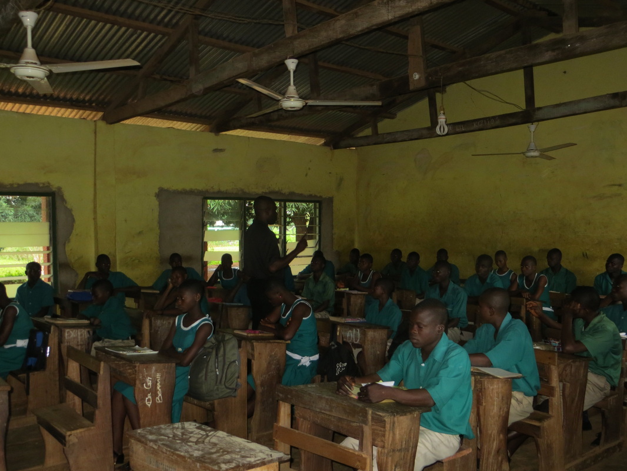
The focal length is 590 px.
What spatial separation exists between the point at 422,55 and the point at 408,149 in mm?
4558

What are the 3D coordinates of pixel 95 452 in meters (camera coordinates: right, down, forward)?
(-1.26, 1.26, 3.40)

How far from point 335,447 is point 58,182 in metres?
6.58

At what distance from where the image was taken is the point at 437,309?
2.91 m

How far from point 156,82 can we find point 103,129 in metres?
1.03

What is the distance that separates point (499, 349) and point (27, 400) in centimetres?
384

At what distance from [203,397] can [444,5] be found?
3346 mm

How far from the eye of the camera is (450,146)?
10188 millimetres

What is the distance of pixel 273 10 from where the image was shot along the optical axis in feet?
22.8

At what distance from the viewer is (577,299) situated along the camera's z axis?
416 cm

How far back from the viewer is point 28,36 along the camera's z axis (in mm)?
4062

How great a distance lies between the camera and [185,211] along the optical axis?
9109mm

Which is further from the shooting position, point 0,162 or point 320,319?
point 0,162

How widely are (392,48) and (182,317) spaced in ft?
19.9

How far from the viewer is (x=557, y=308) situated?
269 inches

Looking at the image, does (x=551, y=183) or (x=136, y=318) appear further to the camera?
(x=551, y=183)

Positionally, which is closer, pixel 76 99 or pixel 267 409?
pixel 267 409

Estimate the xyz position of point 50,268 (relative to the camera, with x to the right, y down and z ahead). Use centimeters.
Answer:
(-356, 45, 793)

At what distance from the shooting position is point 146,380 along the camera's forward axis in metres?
3.40

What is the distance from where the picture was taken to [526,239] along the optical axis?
9266 mm

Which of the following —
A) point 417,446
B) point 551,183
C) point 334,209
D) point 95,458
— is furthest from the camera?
point 334,209

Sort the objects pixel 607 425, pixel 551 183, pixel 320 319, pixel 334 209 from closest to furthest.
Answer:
pixel 607 425 → pixel 320 319 → pixel 551 183 → pixel 334 209

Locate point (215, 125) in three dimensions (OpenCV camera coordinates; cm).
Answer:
(-155, -175, 930)
